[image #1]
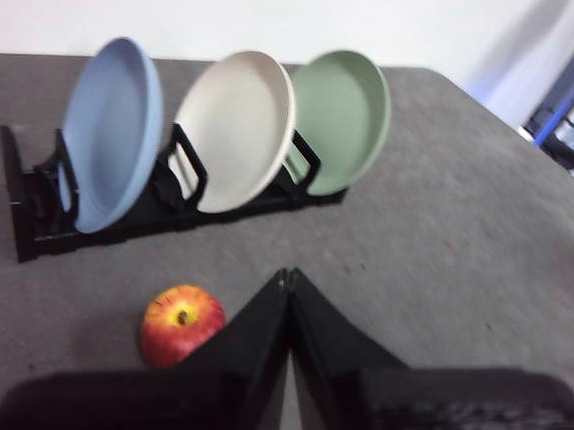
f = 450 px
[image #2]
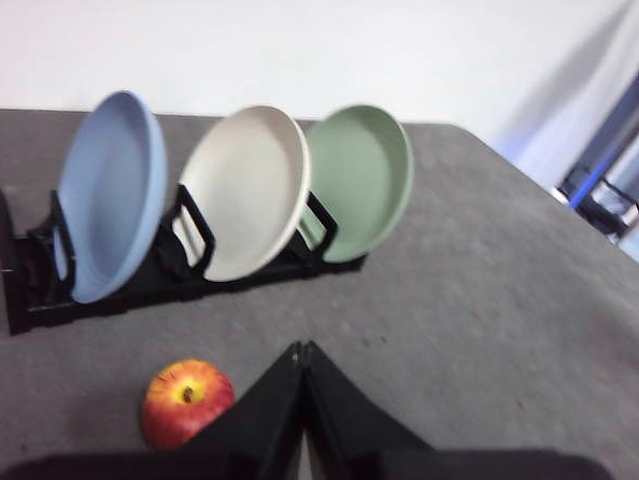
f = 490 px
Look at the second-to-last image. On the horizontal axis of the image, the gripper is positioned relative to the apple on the right.
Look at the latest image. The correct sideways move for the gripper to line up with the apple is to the left.
